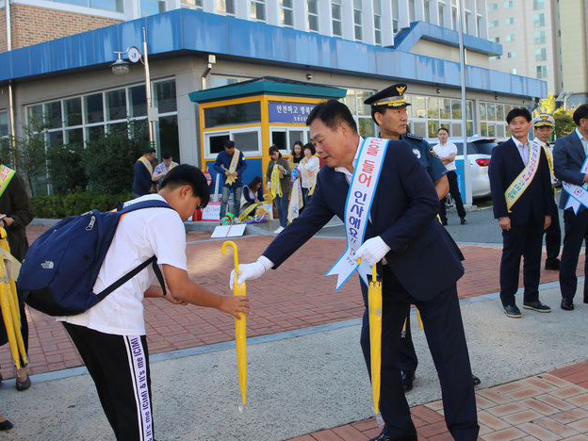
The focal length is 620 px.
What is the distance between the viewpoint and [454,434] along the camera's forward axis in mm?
3050

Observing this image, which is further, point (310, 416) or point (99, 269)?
point (310, 416)

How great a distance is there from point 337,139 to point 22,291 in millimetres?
1612

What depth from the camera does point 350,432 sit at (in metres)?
3.47

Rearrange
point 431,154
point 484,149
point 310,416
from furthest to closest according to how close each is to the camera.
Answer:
point 484,149 → point 431,154 → point 310,416

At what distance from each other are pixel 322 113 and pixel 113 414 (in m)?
1.74

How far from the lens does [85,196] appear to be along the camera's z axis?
54.0 ft

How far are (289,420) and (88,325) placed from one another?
4.80ft

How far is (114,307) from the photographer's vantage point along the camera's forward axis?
8.83 feet

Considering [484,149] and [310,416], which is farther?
[484,149]

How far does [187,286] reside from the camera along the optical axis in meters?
2.63

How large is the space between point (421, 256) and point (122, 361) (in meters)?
1.48

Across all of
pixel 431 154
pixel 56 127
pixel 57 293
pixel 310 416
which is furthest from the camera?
pixel 56 127

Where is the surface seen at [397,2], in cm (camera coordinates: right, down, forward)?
(518, -1096, 3060)

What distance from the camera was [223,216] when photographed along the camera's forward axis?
1378 centimetres

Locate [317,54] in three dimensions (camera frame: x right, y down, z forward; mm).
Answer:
(765, -5514, 20231)

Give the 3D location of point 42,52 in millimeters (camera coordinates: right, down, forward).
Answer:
(-7709, -5166, 18667)

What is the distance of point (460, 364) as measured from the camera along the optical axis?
120 inches

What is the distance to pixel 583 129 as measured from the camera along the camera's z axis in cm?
628

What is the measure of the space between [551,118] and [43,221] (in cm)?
1444

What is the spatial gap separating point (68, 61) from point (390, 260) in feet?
57.0

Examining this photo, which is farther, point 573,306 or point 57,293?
point 573,306

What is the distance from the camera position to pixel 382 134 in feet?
14.7
